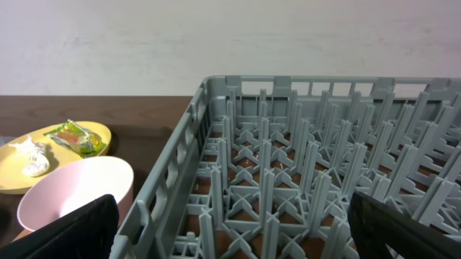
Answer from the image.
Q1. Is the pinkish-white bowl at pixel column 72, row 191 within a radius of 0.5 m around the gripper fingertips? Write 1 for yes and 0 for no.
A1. 1

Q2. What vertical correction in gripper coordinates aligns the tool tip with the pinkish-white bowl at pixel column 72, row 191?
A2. 0.132 m down

